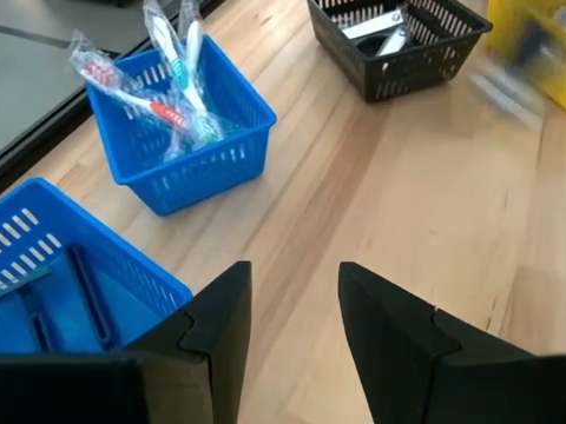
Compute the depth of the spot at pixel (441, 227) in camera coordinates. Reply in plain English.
Relative to the camera, the spot at pixel (441, 227) sits at a depth of 0.262 m.
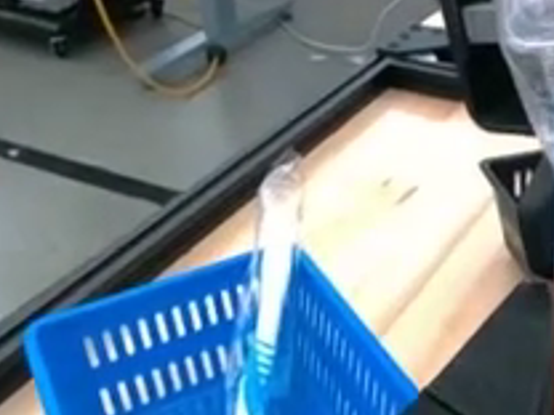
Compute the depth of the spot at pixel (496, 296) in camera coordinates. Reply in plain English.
Relative to the camera, the spot at pixel (496, 296) sits at a depth of 0.437 m.
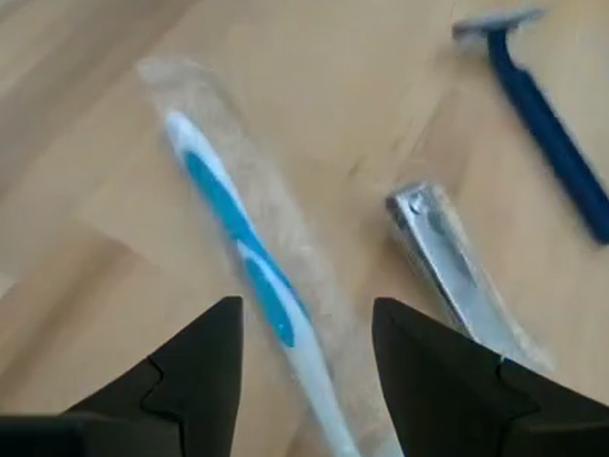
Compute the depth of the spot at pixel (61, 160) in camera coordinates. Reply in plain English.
Relative to the camera, the spot at pixel (61, 160) sits at a depth of 0.157 m.
